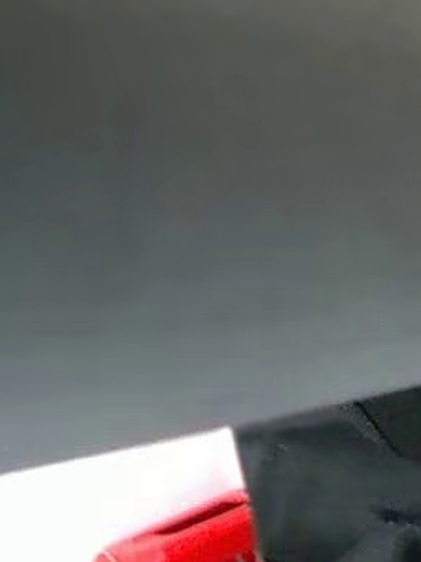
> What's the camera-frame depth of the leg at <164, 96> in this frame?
1.7 inches
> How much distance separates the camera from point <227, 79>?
1.7 inches
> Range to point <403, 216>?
2.1 inches
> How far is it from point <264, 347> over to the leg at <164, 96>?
0.8 inches
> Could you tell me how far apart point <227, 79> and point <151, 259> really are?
0.5 inches
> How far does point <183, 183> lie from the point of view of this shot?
1.8 inches
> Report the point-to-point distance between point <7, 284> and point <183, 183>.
0.5 inches
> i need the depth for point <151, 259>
1.8 inches
